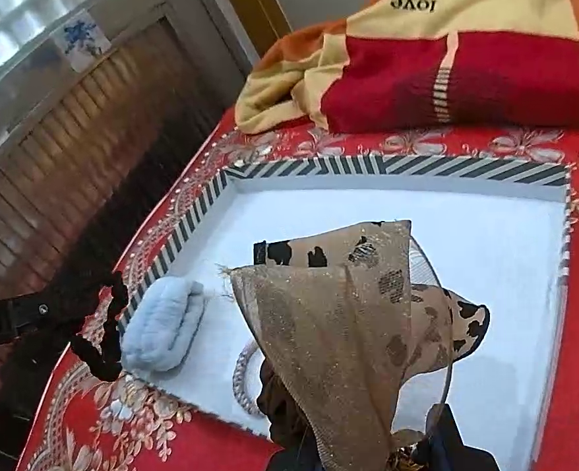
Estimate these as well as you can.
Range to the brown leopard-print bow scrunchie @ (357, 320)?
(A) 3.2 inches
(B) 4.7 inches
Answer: (A)
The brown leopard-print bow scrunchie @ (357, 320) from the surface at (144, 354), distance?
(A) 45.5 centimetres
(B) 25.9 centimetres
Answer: (B)
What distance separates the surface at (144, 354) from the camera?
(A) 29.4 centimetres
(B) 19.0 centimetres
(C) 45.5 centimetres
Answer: (A)
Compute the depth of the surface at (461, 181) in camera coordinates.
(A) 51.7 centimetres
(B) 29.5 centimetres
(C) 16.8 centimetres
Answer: (B)
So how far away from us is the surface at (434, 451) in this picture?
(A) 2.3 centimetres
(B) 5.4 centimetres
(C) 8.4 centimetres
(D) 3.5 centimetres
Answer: (C)
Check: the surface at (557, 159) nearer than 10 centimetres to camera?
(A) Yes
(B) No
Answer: (B)
